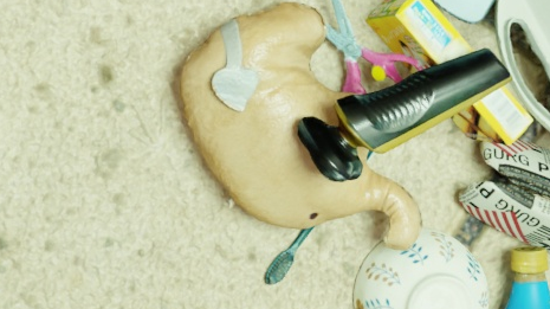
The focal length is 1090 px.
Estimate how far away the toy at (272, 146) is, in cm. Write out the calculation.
Opposite edges: (271, 5), (396, 249)
True size parallel to the image plane ≈ 21.4 cm
Size in the image = √((396 - 271)² + (249 - 5)²) = 274 px
Distance from the camera = focal length × true size / size in the image = 1090 × 21.4 / 274 = 85.1 cm
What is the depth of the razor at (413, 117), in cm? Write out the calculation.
Opposite edges: (312, 162), (490, 50)
True size parallel to the image plane ≈ 15.5 cm
Size in the image = √((490 - 312)² + (162 - 50)²) = 210 px
Distance from the camera = focal length × true size / size in the image = 1090 × 15.5 / 210 = 80.5 cm
